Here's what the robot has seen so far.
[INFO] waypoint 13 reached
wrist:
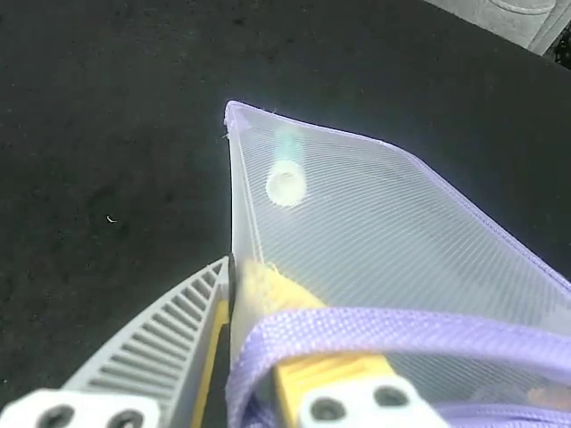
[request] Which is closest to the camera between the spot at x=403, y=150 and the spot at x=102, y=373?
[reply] The spot at x=102, y=373
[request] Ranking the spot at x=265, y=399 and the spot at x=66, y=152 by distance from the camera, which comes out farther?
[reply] The spot at x=66, y=152
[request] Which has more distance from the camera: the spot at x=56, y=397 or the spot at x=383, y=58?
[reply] The spot at x=383, y=58
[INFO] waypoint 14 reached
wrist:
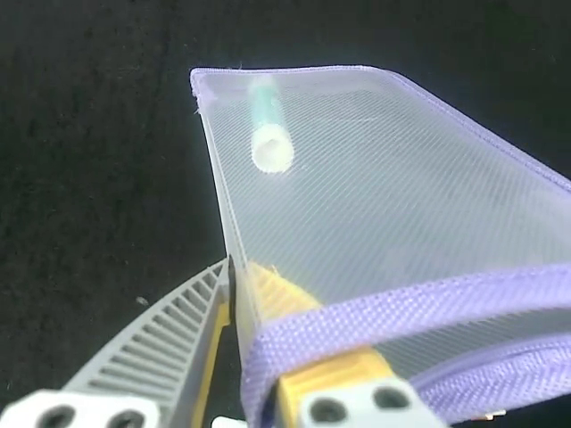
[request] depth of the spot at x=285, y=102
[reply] About 0.264 m
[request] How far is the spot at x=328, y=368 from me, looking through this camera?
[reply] About 0.083 m
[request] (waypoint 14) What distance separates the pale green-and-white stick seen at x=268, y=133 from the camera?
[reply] About 0.246 m
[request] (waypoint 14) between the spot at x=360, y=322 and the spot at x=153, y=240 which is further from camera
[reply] The spot at x=153, y=240
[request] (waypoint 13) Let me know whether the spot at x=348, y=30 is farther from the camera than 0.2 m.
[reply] Yes
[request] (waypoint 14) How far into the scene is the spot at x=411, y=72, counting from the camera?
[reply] About 0.271 m
